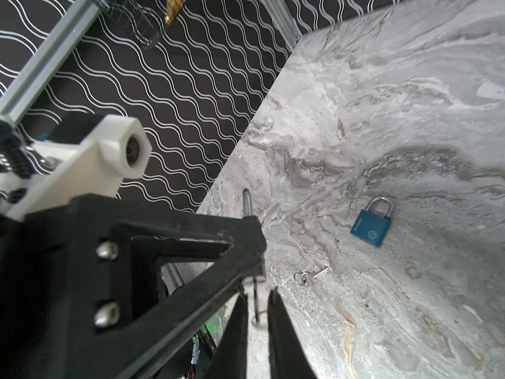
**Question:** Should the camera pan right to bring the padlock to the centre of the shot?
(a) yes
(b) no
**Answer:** a

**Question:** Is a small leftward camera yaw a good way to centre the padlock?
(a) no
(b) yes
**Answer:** a

